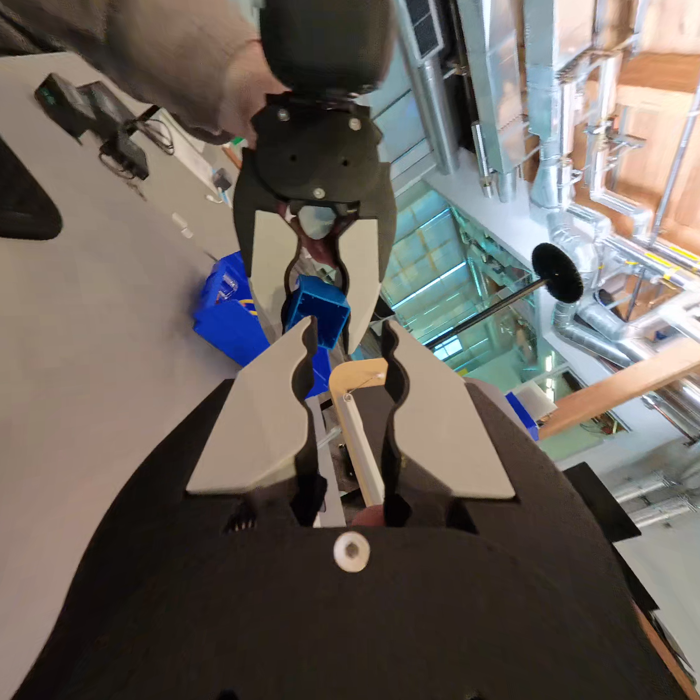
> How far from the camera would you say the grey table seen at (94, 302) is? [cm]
36.0 cm.
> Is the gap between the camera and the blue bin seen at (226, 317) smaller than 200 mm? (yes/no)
No.
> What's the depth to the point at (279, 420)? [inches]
3.1 in.
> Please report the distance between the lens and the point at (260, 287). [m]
0.188 m.
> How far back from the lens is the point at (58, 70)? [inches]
25.8 in.
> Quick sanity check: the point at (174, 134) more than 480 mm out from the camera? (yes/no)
Yes.
